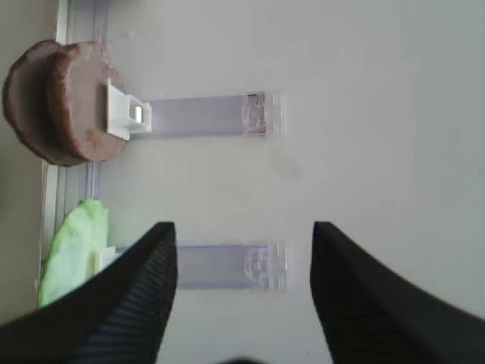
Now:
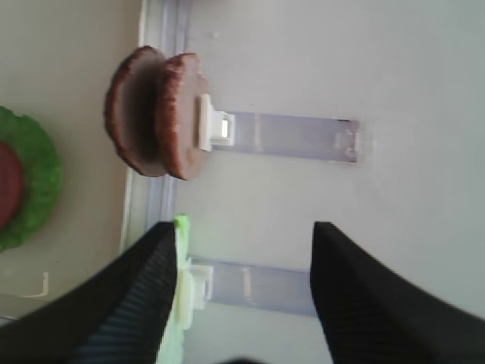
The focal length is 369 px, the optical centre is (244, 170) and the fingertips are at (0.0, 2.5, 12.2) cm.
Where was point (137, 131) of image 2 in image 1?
[39, 117]
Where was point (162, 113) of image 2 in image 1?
[53, 92]
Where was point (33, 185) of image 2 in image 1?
out of view
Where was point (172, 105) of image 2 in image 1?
[61, 83]
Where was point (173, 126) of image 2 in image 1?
[64, 103]
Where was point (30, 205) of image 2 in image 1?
out of view
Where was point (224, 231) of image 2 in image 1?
[147, 216]
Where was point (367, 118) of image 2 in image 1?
[272, 90]
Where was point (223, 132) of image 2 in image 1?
[137, 118]
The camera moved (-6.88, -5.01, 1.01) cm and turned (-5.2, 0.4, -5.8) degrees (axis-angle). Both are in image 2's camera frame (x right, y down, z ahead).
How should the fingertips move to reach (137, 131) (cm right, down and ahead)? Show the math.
Same point in image 1: (39, 117)
Lens distortion: small
With the camera's turn undone = (39, 117) rotated by (5.2, -0.4, 5.8) degrees = (40, 61)
Disparity in x = 40 - 137 = -97 px
Pixels from centre = 40 - 244 = -204 px
Depth = (focal length · move right - pixels from centre · move ahead) / disparity = (369 · (-6.88) - (-204) · 1.01) / (-97) = (-2538.72 - (-206.04)) / (-97) = -2332.68 / (-97) = 24.0 cm
Right of the camera = (x - centre x) · depth / focal length = (137 - 244) · 24.0 / 369 = -7.0 cm
Down from the camera = (y - centre y) · depth / focal length = (131 - 170) · 24.0 / 369 = -2.5 cm
From the fingertips = (right, down, depth) - fingertips = (-7.0, -2.5, 24.0) - (0.0, 2.5, 12.2) = (-7.0, -5.0, 11.8) cm
Is that point where the fingertips would close? no
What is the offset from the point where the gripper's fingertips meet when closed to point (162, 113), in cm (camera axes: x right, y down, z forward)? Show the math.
Same point in image 1: (53, 92)
Lens distortion: small
With the camera's turn undone = (53, 92) rotated by (5.2, -0.4, 5.8) degrees = (56, 36)
Disparity in x = 56 - 162 = -106 px
Pixels from centre = 56 - 244 = -188 px
Depth = (focal length · move right - pixels from centre · move ahead) / disparity = (369 · (-6.88) - (-188) · 1.01) / (-106) = (-2538.72 - (-189.88)) / (-106) = -2348.84 / (-106) = 22.2 cm
Right of the camera = (x - centre x) · depth / focal length = (162 - 244) · 22.2 / 369 = -4.9 cm
Down from the camera = (y - centre y) · depth / focal length = (113 - 170) · 22.2 / 369 = -3.4 cm
From the fingertips = (right, down, depth) - fingertips = (-4.9, -3.4, 22.2) - (0.0, 2.5, 12.2) = (-4.9, -5.9, 10.0) cm
Is that point where the fingertips would close? no
